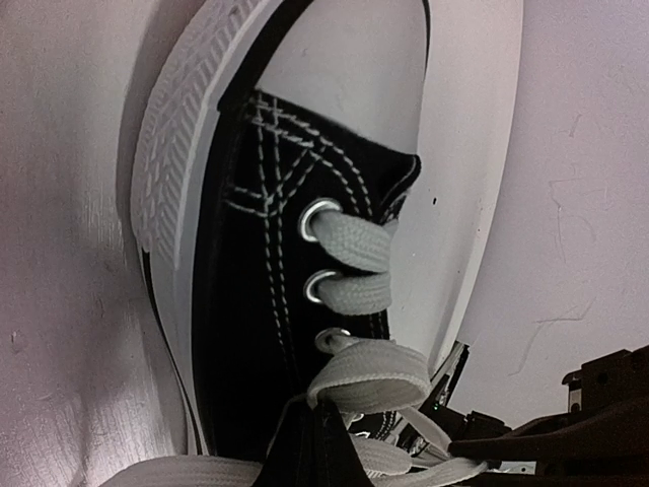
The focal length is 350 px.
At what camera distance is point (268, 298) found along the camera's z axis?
6.9 cm

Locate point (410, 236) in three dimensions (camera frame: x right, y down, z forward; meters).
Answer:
(0.061, 0.000, 0.219)

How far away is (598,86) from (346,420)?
0.634m

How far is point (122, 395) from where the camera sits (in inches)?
3.19

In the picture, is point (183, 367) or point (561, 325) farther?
point (561, 325)

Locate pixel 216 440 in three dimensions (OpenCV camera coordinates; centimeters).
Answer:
(-2.6, 5.3, 7.7)

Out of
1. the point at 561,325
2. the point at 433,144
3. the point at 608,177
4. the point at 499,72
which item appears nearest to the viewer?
the point at 433,144

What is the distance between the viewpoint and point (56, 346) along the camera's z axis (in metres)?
0.063

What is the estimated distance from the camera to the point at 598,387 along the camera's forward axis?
0.118m

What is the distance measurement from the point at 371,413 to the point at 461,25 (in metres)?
0.252

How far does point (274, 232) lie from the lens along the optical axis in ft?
0.206

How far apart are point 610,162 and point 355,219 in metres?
0.599

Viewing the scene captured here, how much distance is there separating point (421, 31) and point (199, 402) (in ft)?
0.351

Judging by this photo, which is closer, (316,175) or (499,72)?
(316,175)

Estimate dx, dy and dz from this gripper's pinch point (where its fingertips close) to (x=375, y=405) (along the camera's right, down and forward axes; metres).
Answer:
(0.018, -0.001, 0.001)

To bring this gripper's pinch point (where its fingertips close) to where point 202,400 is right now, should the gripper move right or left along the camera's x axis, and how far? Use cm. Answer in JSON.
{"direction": "left", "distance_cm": 2.7}

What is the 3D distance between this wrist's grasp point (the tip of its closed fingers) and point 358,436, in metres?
0.020

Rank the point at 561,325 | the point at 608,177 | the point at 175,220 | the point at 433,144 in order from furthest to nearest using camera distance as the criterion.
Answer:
1. the point at 561,325
2. the point at 608,177
3. the point at 433,144
4. the point at 175,220

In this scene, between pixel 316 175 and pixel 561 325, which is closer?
pixel 316 175

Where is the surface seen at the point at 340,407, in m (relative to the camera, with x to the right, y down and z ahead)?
(0.007, 0.049, 0.092)

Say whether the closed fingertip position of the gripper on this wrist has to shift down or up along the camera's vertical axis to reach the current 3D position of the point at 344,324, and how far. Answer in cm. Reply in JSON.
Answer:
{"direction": "up", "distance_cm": 3.1}

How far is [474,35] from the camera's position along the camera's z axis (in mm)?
231

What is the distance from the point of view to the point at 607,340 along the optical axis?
17.32 inches

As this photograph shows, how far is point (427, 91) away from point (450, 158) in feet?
0.267

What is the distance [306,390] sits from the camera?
8.5 cm

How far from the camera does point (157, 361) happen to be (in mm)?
89
